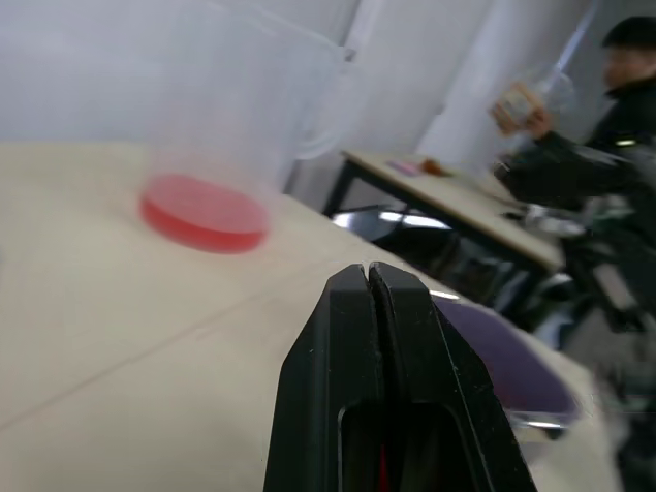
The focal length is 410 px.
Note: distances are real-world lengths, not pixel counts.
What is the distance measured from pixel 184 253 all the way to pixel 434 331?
0.42m

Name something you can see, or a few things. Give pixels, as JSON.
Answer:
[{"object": "person", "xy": [617, 113]}]

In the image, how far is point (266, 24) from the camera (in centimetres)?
39.3

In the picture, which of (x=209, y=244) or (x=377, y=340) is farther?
(x=209, y=244)

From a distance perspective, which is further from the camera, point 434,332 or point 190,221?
point 190,221

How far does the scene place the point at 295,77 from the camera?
1.441ft

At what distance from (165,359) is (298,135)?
0.31m

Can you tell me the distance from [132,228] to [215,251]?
0.09m

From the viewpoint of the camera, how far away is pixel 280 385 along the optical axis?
0.205ft

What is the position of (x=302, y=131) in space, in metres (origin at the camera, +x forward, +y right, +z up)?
(0.504, -0.032, 0.141)

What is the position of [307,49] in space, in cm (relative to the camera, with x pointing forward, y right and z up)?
(42.8, -2.2, 20.8)

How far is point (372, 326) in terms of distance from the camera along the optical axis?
0.219ft

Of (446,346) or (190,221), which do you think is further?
(190,221)

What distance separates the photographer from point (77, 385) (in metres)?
0.26

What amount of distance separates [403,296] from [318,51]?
427 mm

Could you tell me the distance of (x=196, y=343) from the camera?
0.33 metres

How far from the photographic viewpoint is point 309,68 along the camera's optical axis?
1.464ft

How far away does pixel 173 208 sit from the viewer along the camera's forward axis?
0.45 metres
